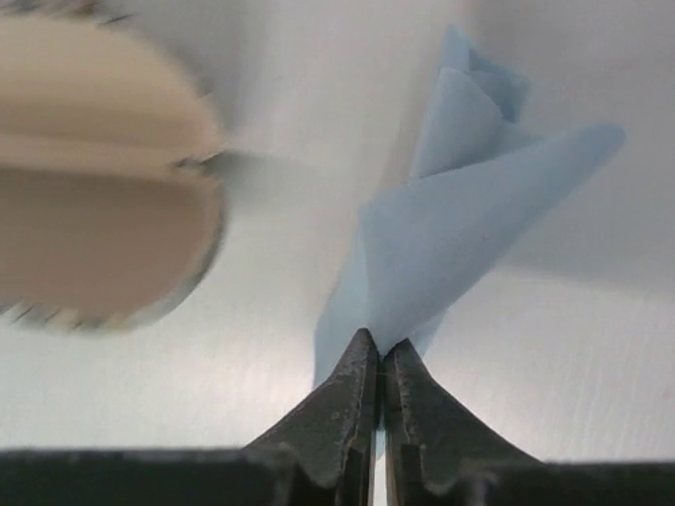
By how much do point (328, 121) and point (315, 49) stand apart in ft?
0.069

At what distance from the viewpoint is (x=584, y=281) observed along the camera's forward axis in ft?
0.536

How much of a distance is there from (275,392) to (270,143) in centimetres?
8.5

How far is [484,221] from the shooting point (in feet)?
0.444

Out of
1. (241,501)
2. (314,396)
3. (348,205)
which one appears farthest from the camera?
(348,205)

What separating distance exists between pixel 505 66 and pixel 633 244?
6.1 cm

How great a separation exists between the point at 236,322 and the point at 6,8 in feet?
0.358

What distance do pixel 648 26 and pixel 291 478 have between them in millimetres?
156

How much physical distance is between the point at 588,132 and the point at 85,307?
14.0cm

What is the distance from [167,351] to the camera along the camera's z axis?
0.213 meters

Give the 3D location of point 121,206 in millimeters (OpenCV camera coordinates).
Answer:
(-64, -14, 179)

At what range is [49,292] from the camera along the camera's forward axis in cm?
15.9

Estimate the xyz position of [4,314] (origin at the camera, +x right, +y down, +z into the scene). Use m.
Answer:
(-0.088, 0.017, 0.161)

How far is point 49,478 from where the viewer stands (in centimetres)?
3.5

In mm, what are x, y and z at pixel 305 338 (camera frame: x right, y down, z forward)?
(-10, 29, 195)

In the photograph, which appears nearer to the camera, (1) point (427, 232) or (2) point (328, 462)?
(2) point (328, 462)

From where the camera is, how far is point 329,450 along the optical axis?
0.246 feet

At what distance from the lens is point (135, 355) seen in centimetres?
21.8

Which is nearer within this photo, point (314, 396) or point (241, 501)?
point (241, 501)

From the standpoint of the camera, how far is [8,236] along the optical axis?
6.96 inches

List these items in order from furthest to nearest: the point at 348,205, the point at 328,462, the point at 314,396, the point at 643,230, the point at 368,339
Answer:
the point at 348,205 → the point at 643,230 → the point at 368,339 → the point at 314,396 → the point at 328,462

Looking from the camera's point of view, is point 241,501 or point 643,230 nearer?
point 241,501

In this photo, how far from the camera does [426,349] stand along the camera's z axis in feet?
0.600
